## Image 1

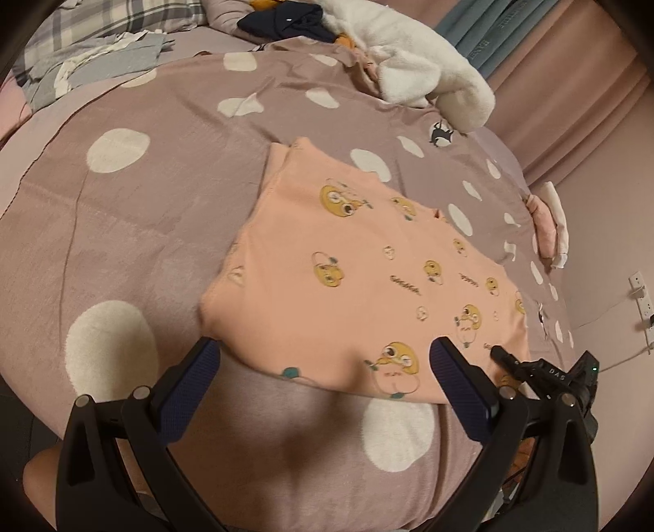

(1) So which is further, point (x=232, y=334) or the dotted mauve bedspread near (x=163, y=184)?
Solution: dotted mauve bedspread near (x=163, y=184)
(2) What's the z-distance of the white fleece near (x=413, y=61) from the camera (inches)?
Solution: 16.2
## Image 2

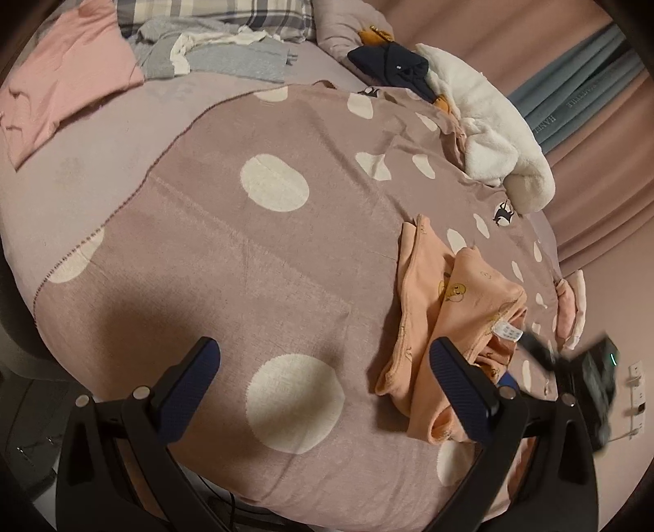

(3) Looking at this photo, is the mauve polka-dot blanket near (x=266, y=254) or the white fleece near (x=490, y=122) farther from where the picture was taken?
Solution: white fleece
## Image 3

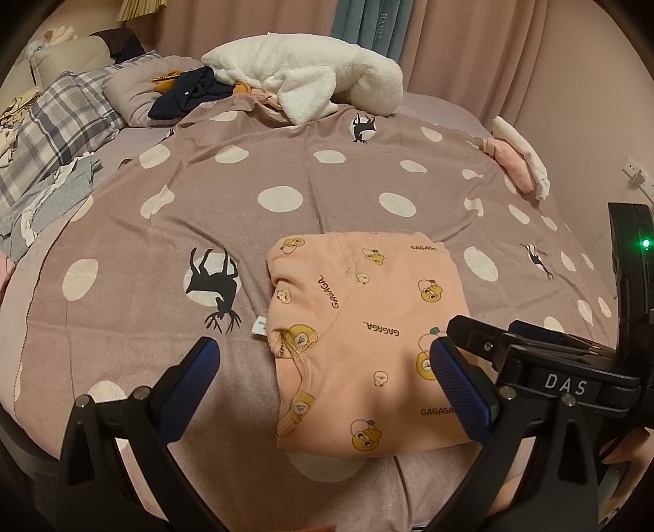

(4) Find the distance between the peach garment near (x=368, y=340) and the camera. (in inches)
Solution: 7.4
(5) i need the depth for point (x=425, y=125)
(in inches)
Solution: 23.6
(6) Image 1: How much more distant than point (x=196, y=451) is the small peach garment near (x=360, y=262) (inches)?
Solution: 3.8
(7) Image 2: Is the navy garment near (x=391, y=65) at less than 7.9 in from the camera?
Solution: no
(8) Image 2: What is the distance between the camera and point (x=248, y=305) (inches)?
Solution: 6.1
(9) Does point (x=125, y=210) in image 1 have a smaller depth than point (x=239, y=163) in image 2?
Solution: yes
